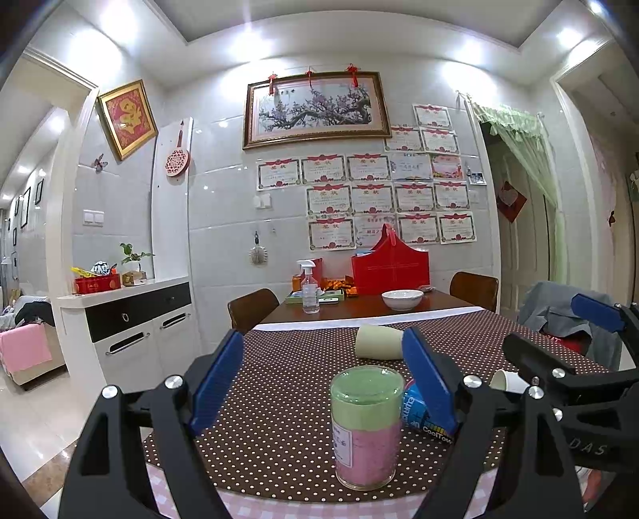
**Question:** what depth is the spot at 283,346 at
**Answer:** Approx. 63 centimeters

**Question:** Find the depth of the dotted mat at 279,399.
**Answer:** Approx. 38 centimeters

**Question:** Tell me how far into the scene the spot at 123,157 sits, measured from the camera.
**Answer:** Approx. 111 centimeters

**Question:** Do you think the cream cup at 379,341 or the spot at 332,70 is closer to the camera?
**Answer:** The cream cup at 379,341

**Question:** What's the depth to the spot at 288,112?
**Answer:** Approx. 140 centimeters

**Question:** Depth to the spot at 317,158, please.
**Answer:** Approx. 143 centimeters

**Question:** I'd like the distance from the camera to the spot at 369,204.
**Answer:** Approx. 143 centimeters

